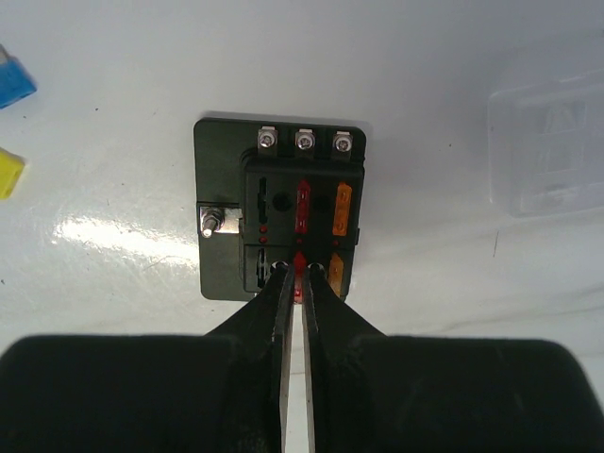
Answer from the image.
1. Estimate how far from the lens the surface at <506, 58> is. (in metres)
0.143
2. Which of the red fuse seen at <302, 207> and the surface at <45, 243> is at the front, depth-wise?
red fuse seen at <302, 207>
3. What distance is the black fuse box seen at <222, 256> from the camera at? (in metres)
0.170
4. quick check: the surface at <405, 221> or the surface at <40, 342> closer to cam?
surface at <40, 342>
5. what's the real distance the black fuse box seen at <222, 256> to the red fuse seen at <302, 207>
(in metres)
0.050
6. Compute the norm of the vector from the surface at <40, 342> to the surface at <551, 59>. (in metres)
0.180
